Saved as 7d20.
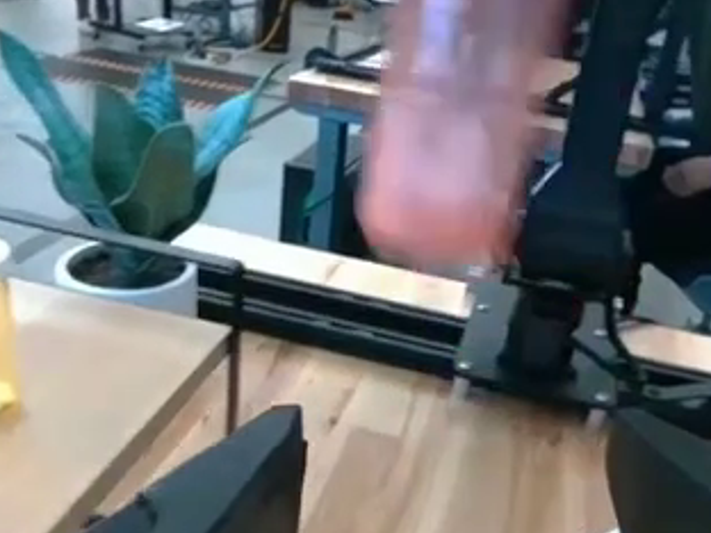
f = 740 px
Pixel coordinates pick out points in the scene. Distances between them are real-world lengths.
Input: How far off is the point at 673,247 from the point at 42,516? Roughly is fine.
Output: 1672 mm
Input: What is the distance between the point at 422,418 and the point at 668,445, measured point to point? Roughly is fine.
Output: 467 mm
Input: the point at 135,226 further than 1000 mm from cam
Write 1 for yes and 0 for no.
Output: 0
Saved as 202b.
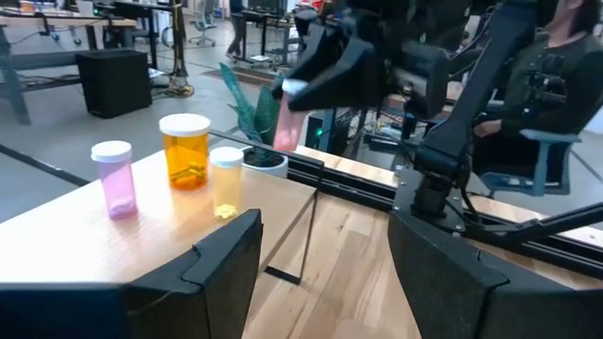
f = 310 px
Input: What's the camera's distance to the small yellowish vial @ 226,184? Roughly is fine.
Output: 262 mm
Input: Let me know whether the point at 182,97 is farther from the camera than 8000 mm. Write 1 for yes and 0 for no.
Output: 0
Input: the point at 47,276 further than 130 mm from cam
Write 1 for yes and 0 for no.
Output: 1
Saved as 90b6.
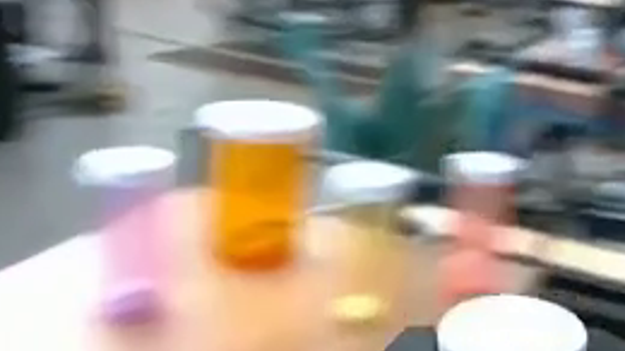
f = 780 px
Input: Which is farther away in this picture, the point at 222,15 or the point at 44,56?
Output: the point at 222,15
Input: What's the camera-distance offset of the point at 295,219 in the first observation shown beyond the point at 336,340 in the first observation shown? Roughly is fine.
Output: 1483 mm
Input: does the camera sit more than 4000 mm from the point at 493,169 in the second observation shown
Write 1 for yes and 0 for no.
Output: 0
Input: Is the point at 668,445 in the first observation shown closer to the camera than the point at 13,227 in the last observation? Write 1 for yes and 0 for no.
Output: 1
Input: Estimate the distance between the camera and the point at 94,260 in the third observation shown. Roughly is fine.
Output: 354 mm
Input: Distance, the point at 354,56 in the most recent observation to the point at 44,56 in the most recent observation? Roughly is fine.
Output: 2085 mm
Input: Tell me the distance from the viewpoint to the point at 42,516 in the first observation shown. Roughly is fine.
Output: 229 mm
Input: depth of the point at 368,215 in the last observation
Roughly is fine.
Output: 300 mm
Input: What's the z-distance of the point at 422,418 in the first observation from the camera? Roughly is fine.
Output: 546 mm
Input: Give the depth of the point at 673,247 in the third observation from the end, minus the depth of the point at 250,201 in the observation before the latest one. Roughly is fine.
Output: 1368 mm
